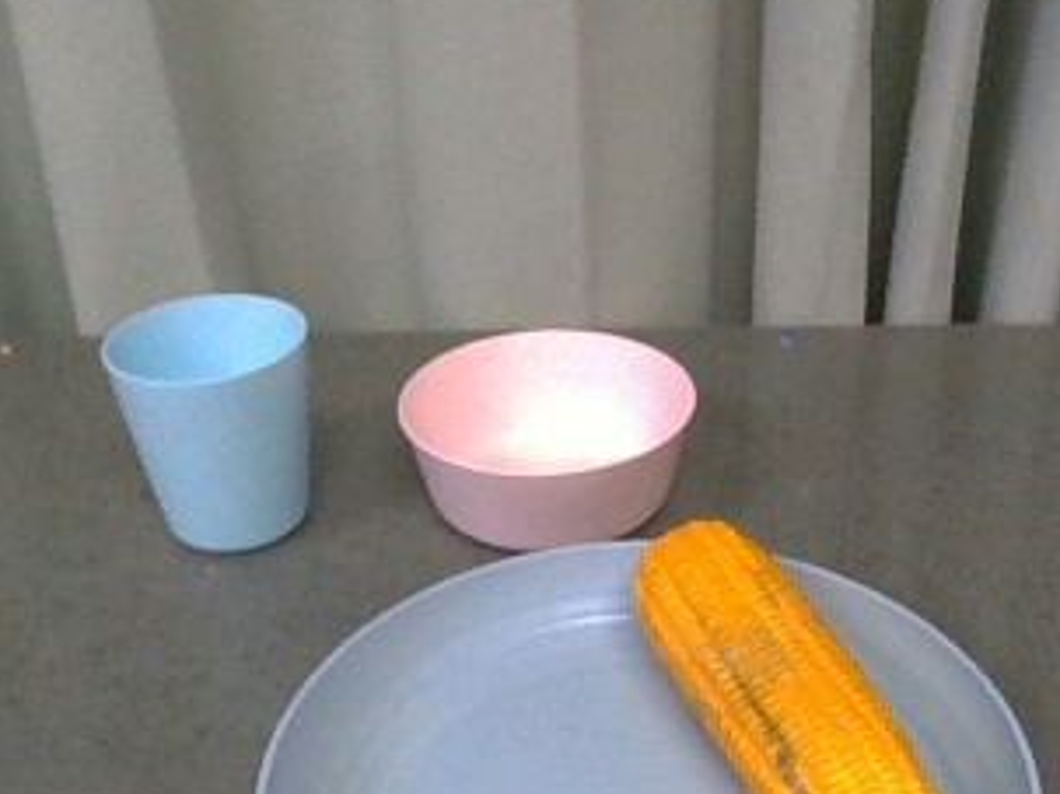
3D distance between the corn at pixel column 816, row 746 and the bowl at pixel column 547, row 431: 26.1 cm.
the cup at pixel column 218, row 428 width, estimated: 6.7 cm.
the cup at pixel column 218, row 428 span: 10.3 cm.
